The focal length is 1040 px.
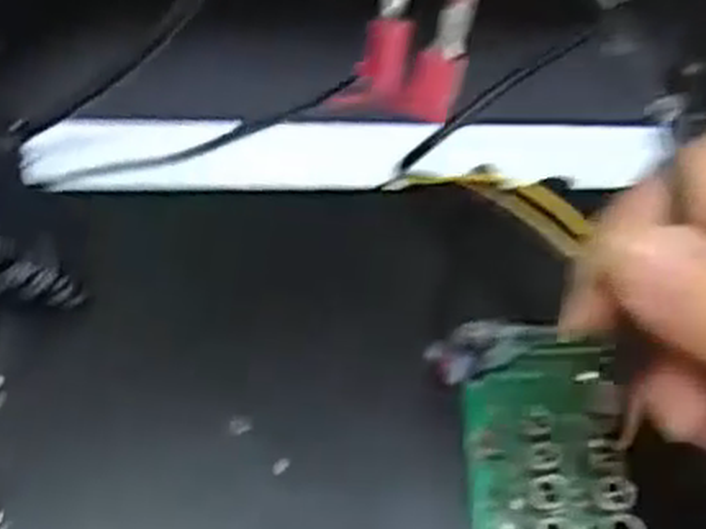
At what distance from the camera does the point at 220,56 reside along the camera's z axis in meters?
0.363

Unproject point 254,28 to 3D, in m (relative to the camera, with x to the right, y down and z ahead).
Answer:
(-0.035, -0.083, 0.359)

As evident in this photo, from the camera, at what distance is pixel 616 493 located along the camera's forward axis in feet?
0.869

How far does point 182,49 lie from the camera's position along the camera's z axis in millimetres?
361

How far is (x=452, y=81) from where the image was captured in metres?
0.254

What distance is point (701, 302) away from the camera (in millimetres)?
193

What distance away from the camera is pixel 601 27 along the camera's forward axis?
333 millimetres

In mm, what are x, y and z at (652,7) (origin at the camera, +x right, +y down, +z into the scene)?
(91, -79, 323)

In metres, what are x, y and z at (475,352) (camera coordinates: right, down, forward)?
(0.032, 0.024, 0.284)

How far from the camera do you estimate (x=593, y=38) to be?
0.335 metres

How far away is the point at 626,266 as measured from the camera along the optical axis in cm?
19.8

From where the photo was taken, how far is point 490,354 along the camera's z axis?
282 mm
